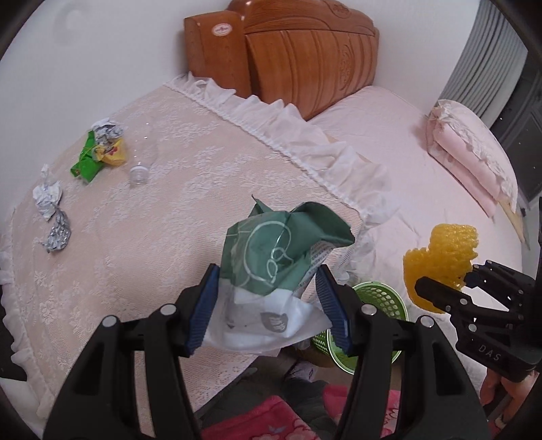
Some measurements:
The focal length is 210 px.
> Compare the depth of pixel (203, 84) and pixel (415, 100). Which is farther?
pixel (415, 100)
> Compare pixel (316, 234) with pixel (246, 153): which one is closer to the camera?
pixel (316, 234)
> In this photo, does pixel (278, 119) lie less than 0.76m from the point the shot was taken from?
yep
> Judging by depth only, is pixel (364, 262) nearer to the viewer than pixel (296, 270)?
nope
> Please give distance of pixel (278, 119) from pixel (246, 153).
0.085m
